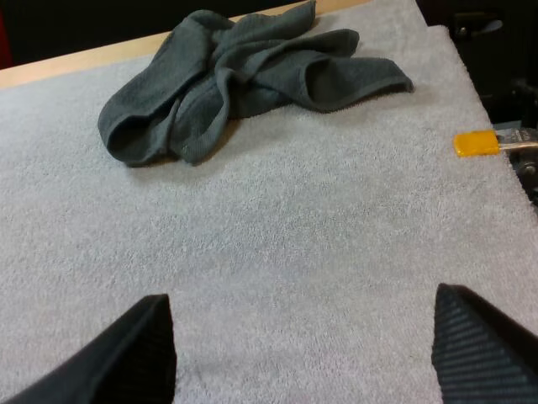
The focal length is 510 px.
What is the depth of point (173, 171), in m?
0.52
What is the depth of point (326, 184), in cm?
45.5
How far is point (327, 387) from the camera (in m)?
0.33
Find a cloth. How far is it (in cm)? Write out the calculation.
Location: (217, 71)
Edges: (98, 120), (356, 32)
Apparent size = √((356 - 98)² + (120 - 32)²) = 273 px
True size ≈ 29.9 cm
Depth = focal length × true size / apparent size = 510 × 29.9 / 273 = 55.9 cm
